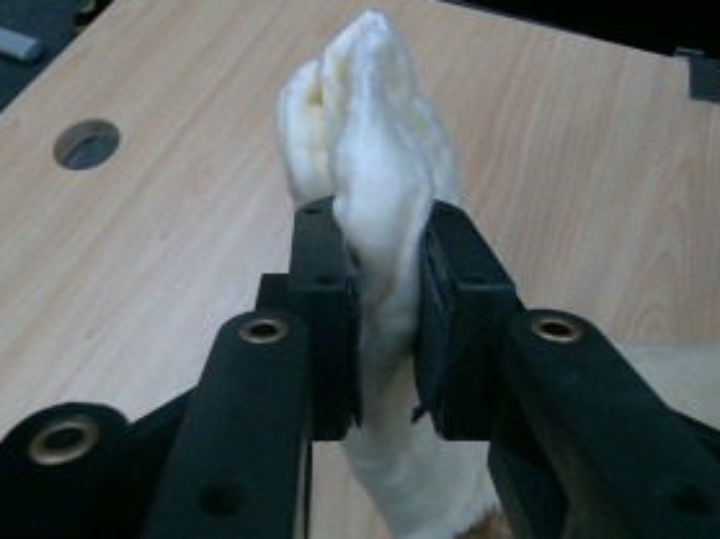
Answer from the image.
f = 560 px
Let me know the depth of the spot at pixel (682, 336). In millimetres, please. Looks like 324 mm.
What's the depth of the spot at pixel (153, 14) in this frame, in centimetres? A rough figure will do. Roughly 47 cm.
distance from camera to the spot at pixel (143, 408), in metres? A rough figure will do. I'd say 0.31 m.
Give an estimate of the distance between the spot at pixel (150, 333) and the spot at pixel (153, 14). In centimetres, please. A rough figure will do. I get 30 cm.
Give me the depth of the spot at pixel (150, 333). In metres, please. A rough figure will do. About 0.33 m from the camera.
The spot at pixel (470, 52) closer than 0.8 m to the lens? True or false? true
